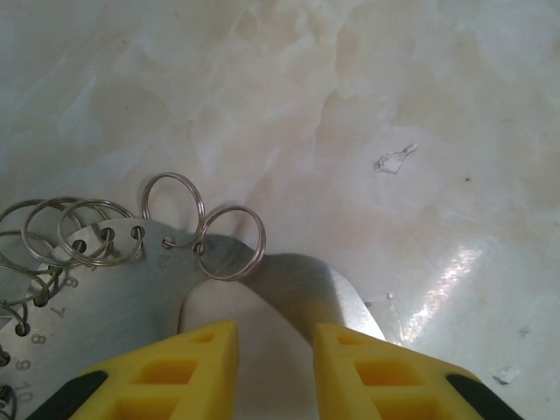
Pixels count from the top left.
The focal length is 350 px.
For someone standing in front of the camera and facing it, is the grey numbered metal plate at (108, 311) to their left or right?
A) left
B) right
B

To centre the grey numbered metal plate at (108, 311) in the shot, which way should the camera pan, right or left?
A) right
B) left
B

